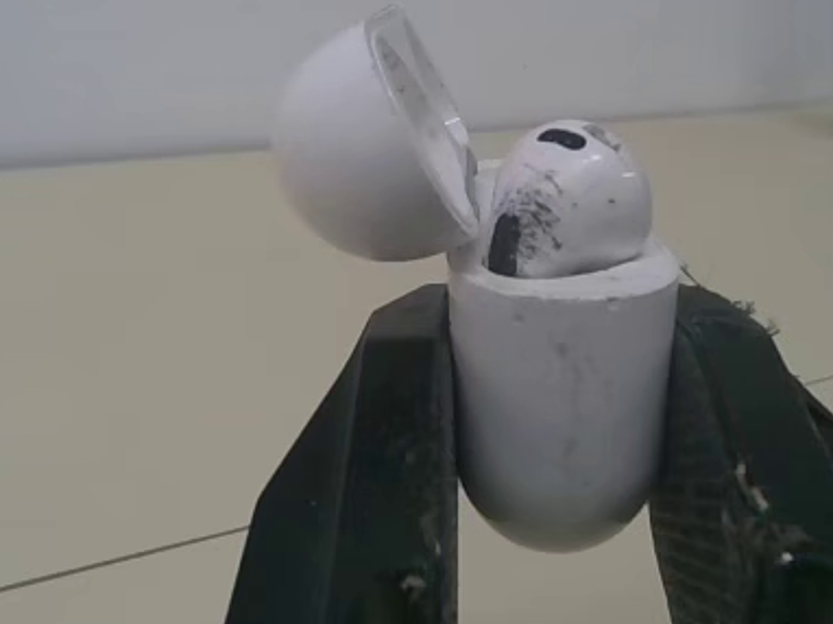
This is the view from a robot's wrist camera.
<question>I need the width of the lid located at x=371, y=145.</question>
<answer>1.7 centimeters</answer>
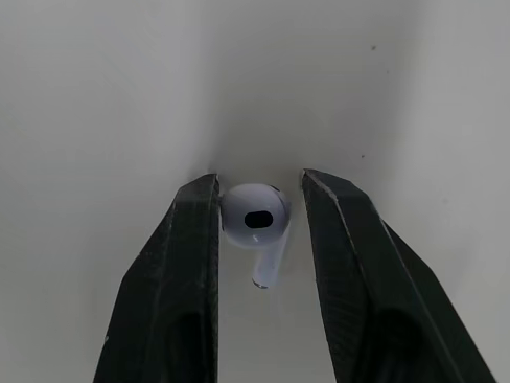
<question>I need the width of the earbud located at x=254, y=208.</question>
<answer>1.5 centimeters</answer>
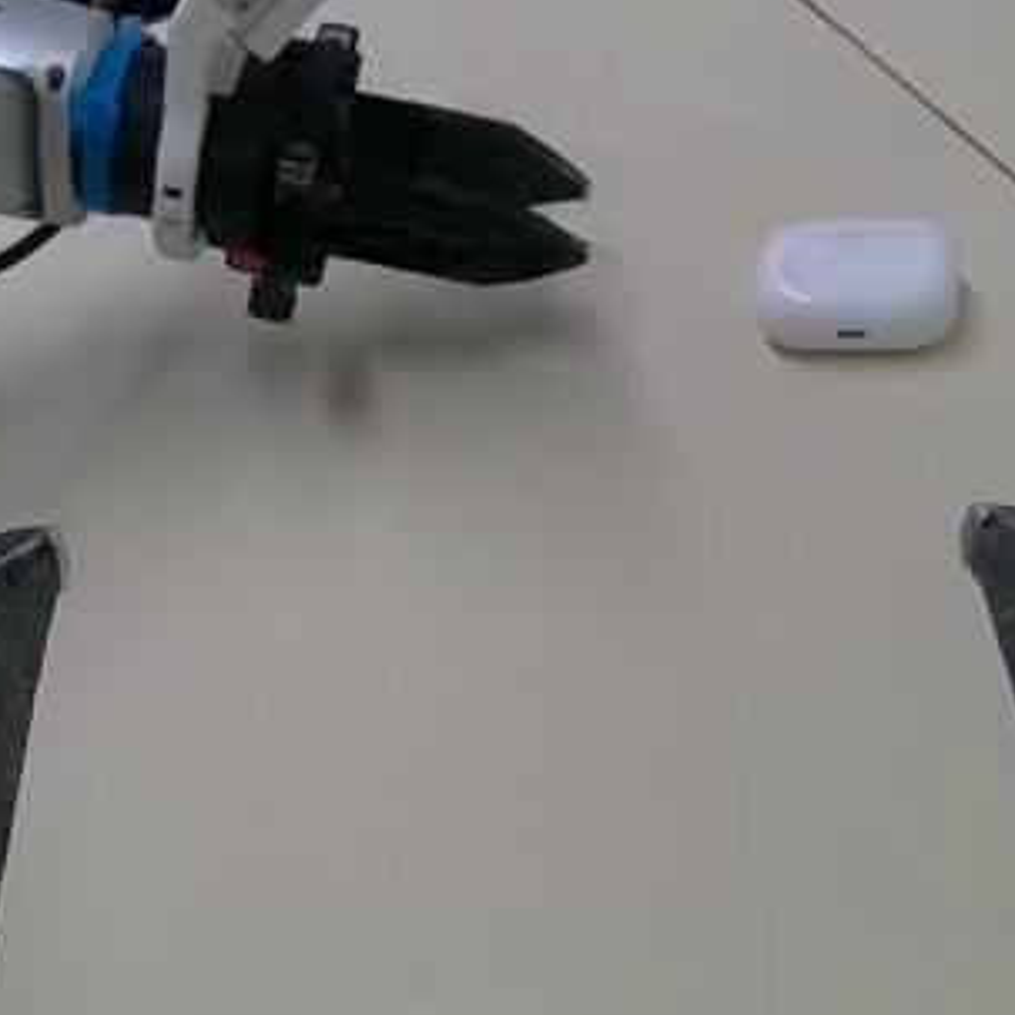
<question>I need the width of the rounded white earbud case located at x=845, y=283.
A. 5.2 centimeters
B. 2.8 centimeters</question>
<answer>A</answer>
